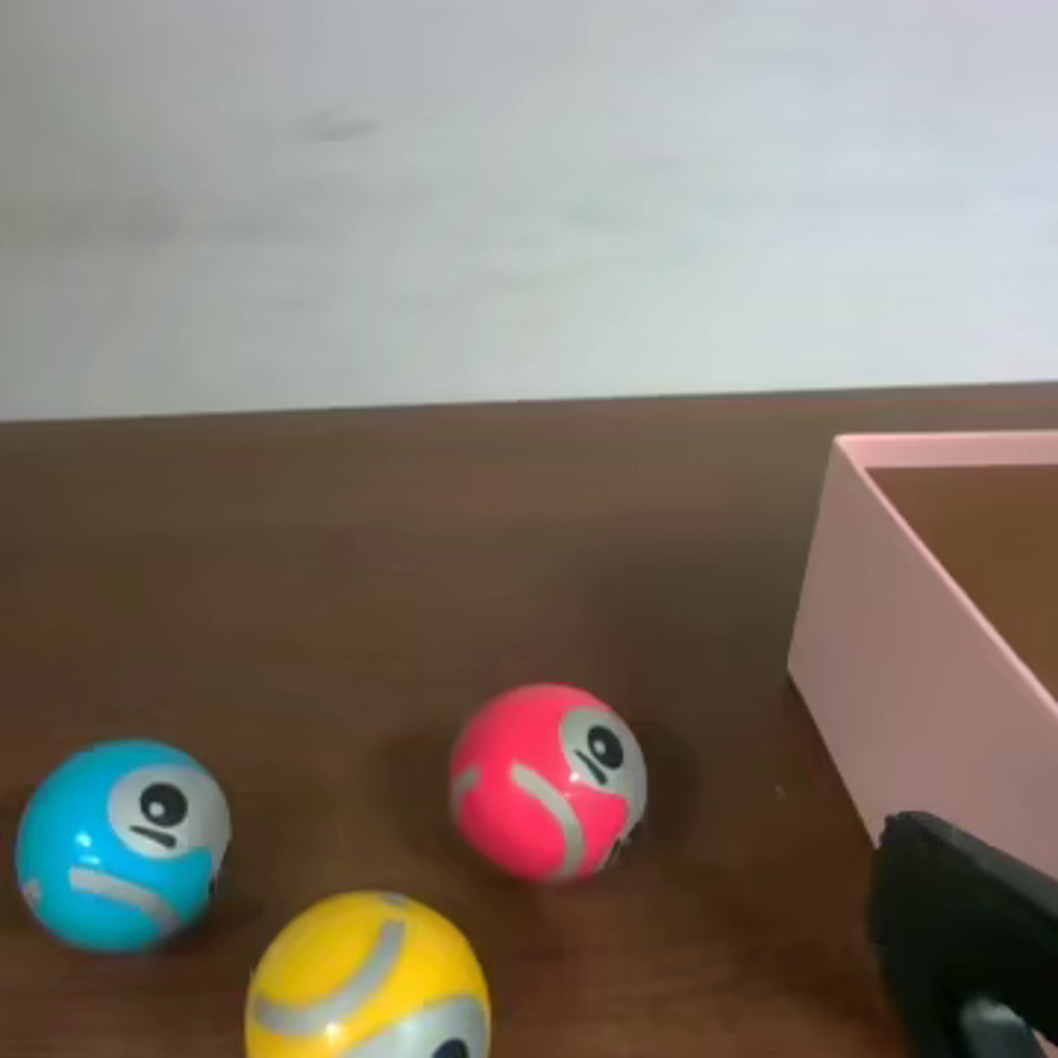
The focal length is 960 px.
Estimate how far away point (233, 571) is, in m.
0.462
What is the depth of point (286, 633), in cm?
41.8
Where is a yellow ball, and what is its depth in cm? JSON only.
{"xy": [368, 988], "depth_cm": 20.8}
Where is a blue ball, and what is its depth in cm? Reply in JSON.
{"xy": [124, 827], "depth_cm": 25.1}
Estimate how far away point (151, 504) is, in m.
0.521
